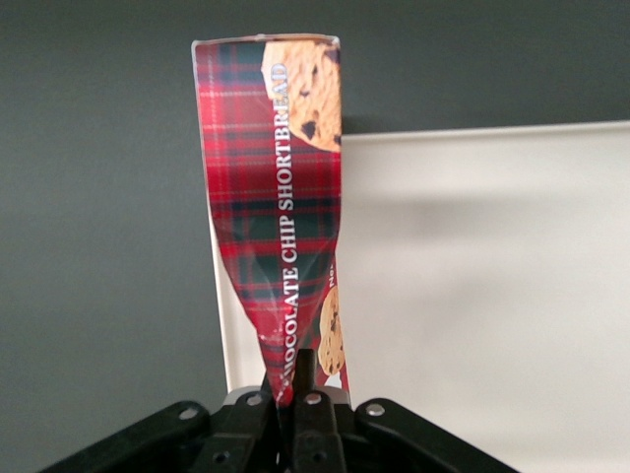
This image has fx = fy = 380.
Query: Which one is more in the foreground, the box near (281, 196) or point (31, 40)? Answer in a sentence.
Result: Measured from the camera, the closer of the box near (281, 196) and point (31, 40) is the box near (281, 196).
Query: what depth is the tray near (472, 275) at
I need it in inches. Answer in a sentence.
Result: From the lens, the tray near (472, 275) is about 11.1 in away.
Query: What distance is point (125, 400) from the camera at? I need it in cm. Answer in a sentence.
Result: Relative to the camera, point (125, 400) sits at a depth of 31.3 cm.
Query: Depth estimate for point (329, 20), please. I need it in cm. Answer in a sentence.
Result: The range from the camera to point (329, 20) is 25.3 cm.
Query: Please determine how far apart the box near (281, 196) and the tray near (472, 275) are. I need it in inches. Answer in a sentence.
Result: The real-world distance between the box near (281, 196) and the tray near (472, 275) is approximately 8.5 in.
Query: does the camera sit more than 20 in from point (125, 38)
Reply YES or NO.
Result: NO
